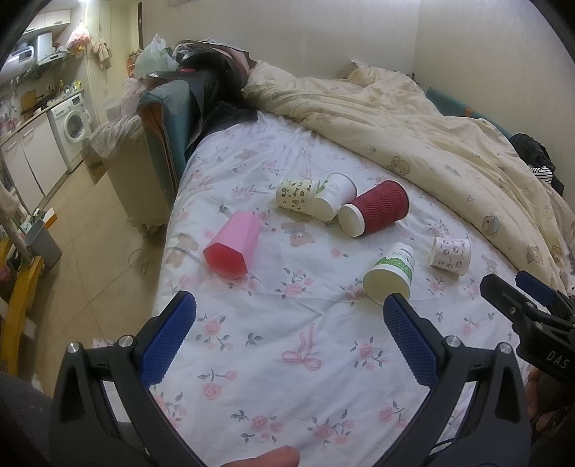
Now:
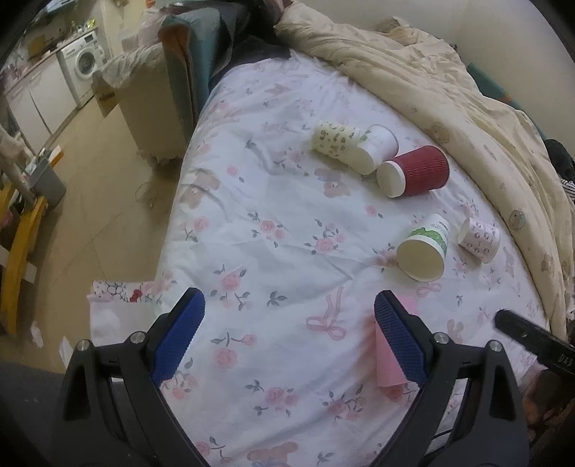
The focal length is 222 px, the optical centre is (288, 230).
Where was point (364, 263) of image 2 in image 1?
[333, 300]
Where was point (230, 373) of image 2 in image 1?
[216, 404]
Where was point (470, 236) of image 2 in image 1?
[439, 255]
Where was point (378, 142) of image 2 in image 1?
[334, 189]
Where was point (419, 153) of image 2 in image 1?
[377, 191]
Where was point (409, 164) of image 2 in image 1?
[367, 203]
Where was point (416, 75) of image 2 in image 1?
[374, 115]
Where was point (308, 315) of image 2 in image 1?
[284, 350]
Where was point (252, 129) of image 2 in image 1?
[223, 194]
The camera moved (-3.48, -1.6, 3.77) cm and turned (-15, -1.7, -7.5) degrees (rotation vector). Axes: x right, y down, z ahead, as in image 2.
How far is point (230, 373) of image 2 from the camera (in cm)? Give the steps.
Match in image 1: (216, 404)
Lens distortion: too large to triangulate
Depth ≈ 18.0 cm
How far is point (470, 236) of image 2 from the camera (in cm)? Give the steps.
Match in image 1: (439, 255)
Lens distortion: too large to triangulate
Depth ≈ 27.9 cm
